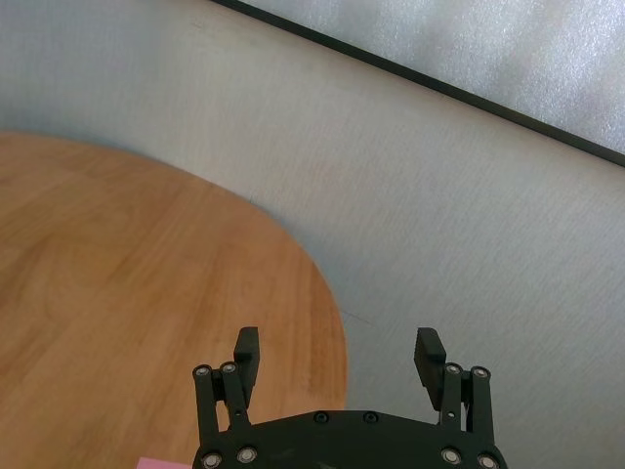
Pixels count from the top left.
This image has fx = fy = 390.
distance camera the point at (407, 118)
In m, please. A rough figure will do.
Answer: 0.49
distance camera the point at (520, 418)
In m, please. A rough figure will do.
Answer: 0.63
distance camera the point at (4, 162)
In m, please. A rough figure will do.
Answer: 0.46
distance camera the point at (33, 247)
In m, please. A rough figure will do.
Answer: 0.35
